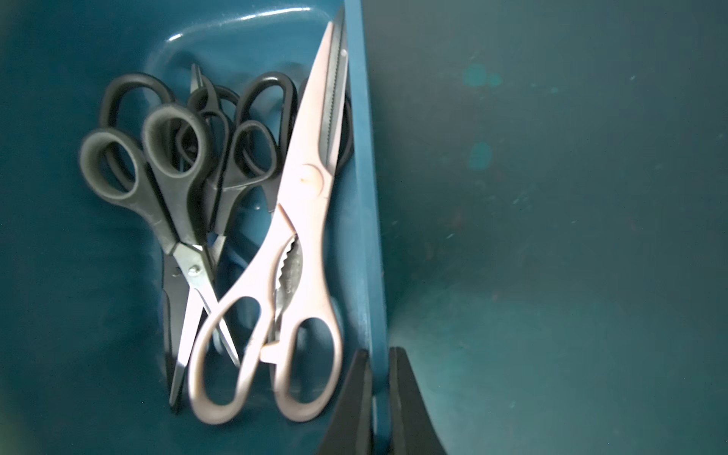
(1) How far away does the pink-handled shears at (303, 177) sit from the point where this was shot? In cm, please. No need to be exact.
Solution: Depth: 12 cm.
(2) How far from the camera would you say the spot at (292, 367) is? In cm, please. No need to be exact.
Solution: Roughly 14 cm from the viewpoint.
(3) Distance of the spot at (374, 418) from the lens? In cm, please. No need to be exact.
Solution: Somewhere near 7 cm.
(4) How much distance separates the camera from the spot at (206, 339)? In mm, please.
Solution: I'd estimate 125 mm.
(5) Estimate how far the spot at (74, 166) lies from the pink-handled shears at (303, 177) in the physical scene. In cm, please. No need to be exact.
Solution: About 10 cm.
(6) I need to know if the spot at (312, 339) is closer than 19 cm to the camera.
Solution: yes
